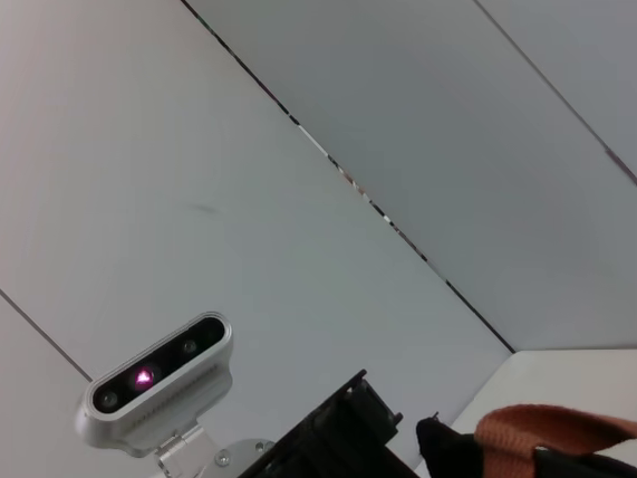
How far from the camera would you say the surface at 136,374 is in centimeters?
~28.5 centimetres

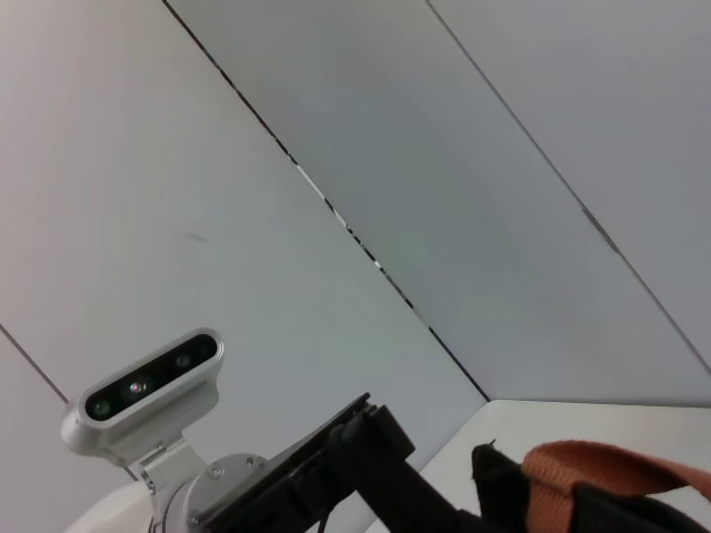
How far from the camera would you say the surface at 596,106 is in centimeters?
~50.0 centimetres

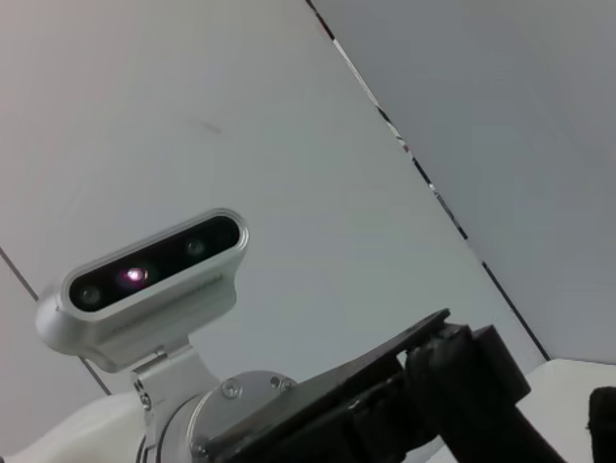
How far from the camera would you say the surface at 318,279 is in centimeters?
~87.6 centimetres

